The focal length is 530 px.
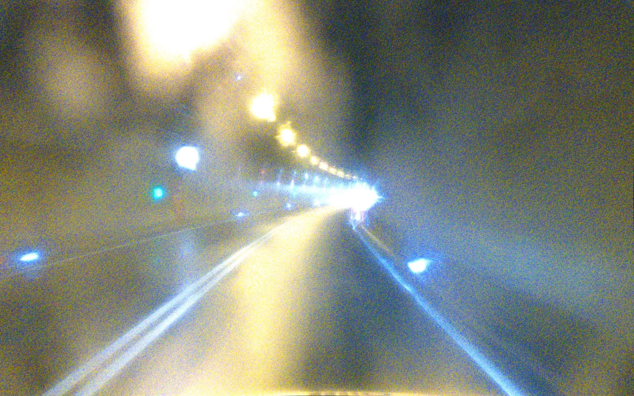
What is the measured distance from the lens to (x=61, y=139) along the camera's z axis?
14.7m

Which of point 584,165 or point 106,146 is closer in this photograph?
point 584,165

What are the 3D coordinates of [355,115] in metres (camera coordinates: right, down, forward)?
(1.56, -3.58, 25.20)

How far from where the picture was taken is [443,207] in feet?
43.5

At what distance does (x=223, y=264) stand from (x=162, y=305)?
470cm

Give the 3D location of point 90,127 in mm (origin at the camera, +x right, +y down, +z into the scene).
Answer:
(-7133, -1986, 16404)

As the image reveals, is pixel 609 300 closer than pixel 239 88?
Yes

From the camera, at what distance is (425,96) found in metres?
14.7

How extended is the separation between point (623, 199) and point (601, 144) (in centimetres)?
74

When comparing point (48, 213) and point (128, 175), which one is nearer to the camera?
point (48, 213)

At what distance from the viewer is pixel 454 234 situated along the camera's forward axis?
12380mm

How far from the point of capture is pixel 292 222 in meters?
29.1

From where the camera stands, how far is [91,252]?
504 inches

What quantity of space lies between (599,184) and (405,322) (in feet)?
9.15

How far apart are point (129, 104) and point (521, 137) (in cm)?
1413

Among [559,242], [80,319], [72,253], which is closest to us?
[80,319]

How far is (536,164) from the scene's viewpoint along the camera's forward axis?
818 centimetres

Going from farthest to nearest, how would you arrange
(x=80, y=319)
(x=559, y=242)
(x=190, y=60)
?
(x=190, y=60) > (x=559, y=242) > (x=80, y=319)

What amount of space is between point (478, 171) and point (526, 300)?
4090mm

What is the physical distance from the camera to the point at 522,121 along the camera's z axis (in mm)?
8669

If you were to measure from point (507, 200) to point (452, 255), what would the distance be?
10.7 ft

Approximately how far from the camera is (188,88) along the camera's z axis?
1846cm

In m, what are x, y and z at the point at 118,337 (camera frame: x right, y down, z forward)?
(-2.14, 1.43, 5.59)
